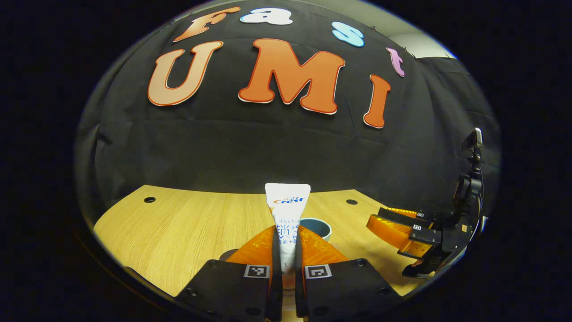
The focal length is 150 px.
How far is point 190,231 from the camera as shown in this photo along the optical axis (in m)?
0.30

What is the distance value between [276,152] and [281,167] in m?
0.08

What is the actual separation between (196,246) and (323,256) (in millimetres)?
350

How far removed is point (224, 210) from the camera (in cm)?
46.1

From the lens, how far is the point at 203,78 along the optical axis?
0.41 metres

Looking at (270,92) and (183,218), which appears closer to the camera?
(183,218)

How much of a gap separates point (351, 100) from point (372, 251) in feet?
2.29

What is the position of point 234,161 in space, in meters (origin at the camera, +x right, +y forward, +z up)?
(-0.214, 0.568, 0.011)

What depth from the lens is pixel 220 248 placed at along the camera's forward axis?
0.27 metres

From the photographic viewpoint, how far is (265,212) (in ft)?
1.61

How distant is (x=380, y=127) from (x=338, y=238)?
692mm

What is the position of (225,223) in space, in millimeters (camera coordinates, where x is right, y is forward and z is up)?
(-189, 384, -213)

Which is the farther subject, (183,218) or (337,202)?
(337,202)

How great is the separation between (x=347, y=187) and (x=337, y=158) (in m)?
0.23

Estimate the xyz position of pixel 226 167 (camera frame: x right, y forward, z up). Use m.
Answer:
(-0.251, 0.567, -0.015)

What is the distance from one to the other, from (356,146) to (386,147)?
0.855 ft

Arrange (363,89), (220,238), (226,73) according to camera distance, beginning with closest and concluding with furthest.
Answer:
1. (220,238)
2. (226,73)
3. (363,89)

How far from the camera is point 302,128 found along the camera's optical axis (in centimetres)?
58.7

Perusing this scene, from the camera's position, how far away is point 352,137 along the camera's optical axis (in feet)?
2.12

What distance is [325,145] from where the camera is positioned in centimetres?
63.5

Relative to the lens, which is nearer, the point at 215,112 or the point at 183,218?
the point at 183,218

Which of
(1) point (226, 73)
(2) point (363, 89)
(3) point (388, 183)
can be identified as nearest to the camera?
(1) point (226, 73)

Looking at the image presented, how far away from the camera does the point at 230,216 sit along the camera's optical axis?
16.97 inches
